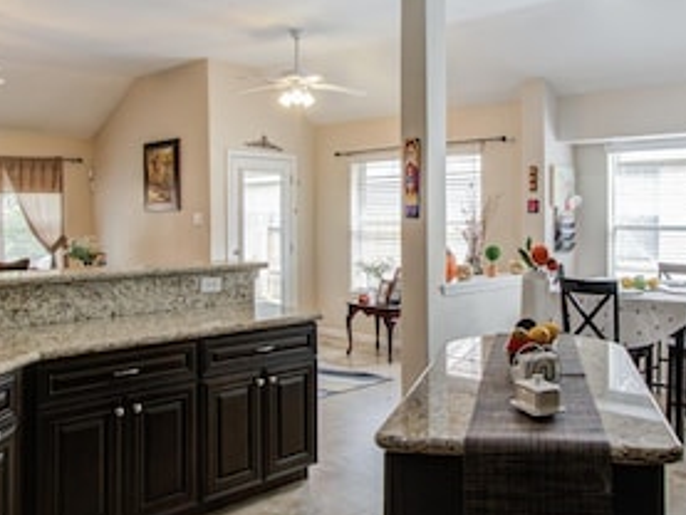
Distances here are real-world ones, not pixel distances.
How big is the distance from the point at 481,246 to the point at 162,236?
3.41 meters

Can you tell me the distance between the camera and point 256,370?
11.7ft

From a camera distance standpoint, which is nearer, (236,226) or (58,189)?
(236,226)

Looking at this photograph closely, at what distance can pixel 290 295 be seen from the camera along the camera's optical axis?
8.05 m

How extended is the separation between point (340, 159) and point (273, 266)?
4.65ft

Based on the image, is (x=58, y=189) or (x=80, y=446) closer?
(x=80, y=446)

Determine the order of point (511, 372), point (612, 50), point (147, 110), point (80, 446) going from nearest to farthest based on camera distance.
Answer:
point (511, 372), point (80, 446), point (612, 50), point (147, 110)

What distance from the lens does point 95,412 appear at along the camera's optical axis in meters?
3.06

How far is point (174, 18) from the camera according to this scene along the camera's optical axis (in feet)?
18.0

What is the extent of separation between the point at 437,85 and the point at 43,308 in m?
2.64

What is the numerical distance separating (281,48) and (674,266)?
393 centimetres

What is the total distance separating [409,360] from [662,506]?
3.06 metres

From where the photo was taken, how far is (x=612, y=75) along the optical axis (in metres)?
5.59

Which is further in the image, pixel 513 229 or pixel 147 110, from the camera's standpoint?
pixel 147 110

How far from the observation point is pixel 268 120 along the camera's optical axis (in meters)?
7.56

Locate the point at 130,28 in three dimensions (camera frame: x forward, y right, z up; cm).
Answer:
(582, -170, 188)

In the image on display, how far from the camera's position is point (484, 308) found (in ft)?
16.5

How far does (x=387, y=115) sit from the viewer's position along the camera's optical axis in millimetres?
7386

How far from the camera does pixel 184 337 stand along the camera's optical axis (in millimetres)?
3283

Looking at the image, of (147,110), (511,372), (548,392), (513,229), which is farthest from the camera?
(147,110)

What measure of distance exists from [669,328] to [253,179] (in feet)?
15.2

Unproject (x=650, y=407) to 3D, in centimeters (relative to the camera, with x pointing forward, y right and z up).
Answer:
(188, 86, -42)

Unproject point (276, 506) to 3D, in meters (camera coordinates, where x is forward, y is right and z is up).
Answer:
(3.61, -0.31, -1.23)
